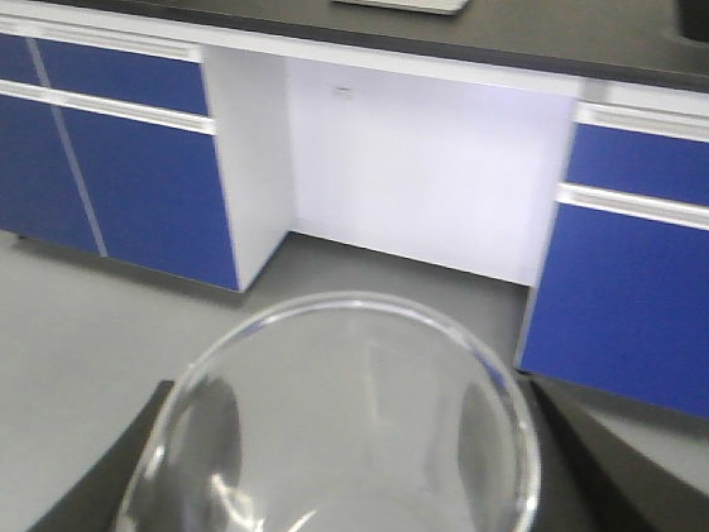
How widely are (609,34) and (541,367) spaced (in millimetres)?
655

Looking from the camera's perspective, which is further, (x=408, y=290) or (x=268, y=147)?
(x=408, y=290)

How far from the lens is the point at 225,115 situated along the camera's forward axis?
49.39 inches

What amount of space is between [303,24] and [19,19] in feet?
2.047

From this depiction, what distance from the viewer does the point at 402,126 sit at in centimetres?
146.6

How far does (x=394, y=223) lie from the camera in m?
1.643

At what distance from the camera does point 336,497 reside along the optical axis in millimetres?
118

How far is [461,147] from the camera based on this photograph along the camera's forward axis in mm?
1445

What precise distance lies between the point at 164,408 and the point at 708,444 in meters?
1.438

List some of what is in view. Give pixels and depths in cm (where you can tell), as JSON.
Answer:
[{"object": "floor", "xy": [73, 320], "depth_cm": 155.1}, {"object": "beaker", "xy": [329, 421]}]

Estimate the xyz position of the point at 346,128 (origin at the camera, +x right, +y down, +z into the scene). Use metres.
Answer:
(-0.018, -0.337, 1.521)

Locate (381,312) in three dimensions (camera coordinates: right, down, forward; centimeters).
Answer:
(0.5, 0.9, 11.9)

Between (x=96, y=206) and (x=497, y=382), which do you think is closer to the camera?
(x=497, y=382)

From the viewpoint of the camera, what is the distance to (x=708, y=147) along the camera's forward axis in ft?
3.046

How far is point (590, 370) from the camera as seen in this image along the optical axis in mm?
1259

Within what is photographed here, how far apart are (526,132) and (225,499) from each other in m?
1.364

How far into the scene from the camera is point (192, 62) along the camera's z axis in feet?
3.774

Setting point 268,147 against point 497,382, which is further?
point 268,147
